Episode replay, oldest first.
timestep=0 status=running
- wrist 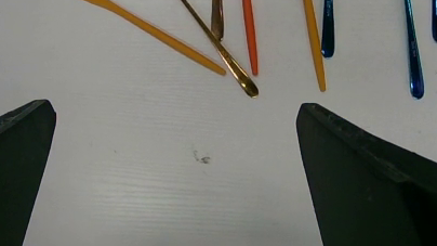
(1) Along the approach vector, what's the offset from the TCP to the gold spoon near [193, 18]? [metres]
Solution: 0.197 m
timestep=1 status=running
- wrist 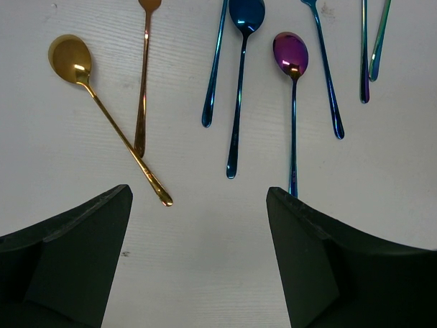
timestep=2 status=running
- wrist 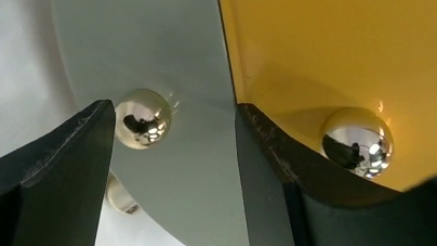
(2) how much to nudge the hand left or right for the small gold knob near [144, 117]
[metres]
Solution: left 0.010 m
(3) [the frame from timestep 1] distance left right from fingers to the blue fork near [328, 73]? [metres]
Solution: right 0.142 m
